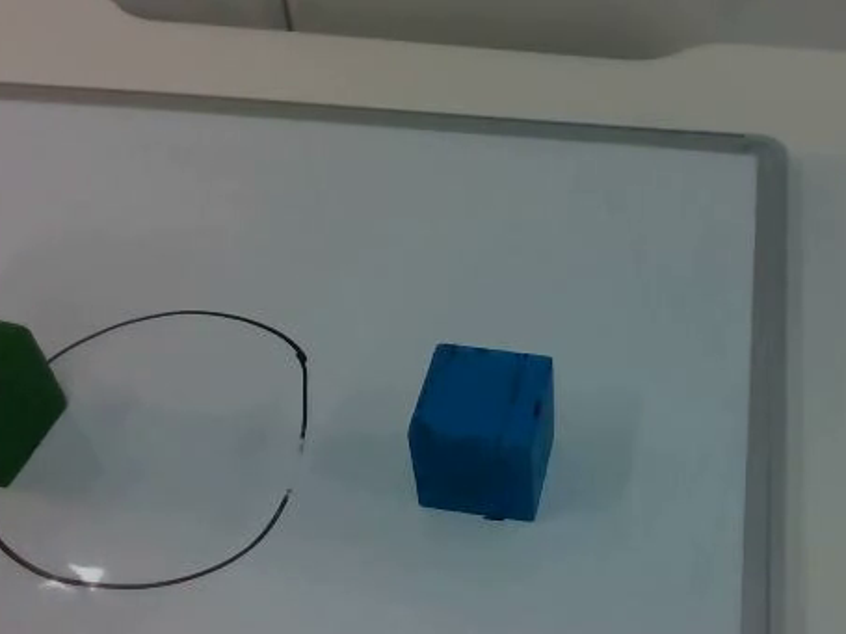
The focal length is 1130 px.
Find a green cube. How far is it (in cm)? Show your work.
Pixel: (19, 400)
Endpoints: (19, 326), (19, 471)
Size in pixels = 471 - 326 = 145 px
Real size ≈ 6.2 cm
Depth = focal length * real size / size in pixels = 1130 * 6.2 / 145 = 48.3 cm
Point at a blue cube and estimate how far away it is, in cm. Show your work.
Pixel: (482, 422)
Endpoints: (471, 512), (492, 350)
Size in pixels = sqrt((492 - 471)^2 + (512 - 350)^2) = 163 px
Real size ≈ 6.7 cm
Depth = focal length * real size / size in pixels = 1130 * 6.7 / 163 = 46.4 cm
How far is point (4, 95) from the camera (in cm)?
67.0
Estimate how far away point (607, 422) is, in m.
0.501
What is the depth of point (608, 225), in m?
0.589
